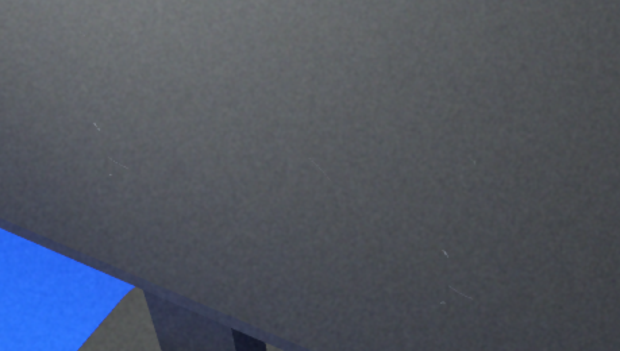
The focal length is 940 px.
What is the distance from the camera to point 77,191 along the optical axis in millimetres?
442

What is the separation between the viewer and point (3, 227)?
51.1cm

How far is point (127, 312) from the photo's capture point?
631 mm

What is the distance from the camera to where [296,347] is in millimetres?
437

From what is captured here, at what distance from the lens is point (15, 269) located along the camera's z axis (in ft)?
2.22

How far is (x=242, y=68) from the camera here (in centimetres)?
32.6

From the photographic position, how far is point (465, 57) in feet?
0.89

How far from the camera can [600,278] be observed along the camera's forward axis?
11.97 inches
